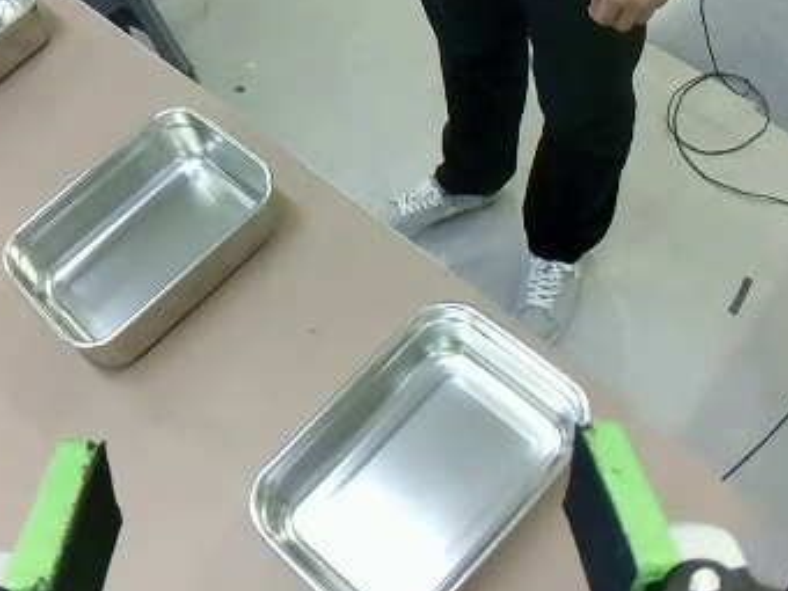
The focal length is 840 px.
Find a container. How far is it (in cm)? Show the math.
Position in the image: (149, 230)
Opposite edges: (46, 321), (241, 146)
Span in the image = sqrt((241 - 46)**2 + (321 - 146)**2) = 262 px
Physical span ~ 18.9 cm
Distance = focal length * physical span / span in the image = 840 * 18.9 / 262 = 60.6 cm
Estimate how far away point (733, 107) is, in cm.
165.6
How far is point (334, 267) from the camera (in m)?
0.591
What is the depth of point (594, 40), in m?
0.980
